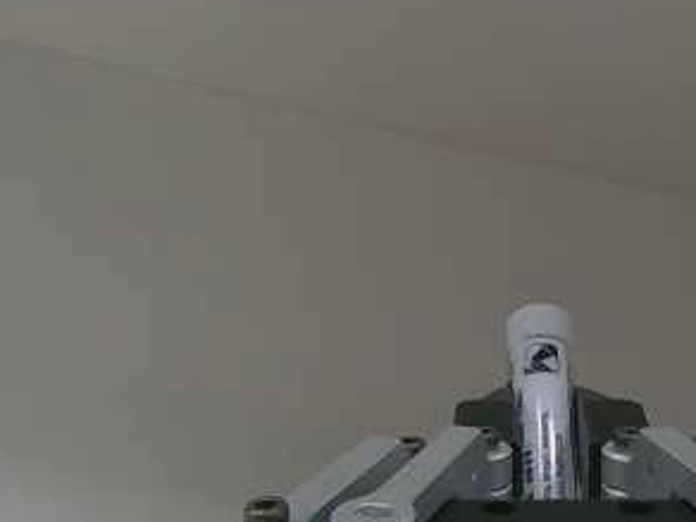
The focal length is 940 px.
Camera-to-point (x=125, y=17) range? In meters, please. Reply in plain English.
0.37 m from the camera.
What's the camera depth reading for point (x=358, y=56)? In meters, please. Reply in plain English.
That's 0.34 m.
Which one is more distant from the lens: point (x=537, y=8) or point (x=89, y=60)? Reply in plain English.
The farther one is point (x=89, y=60).
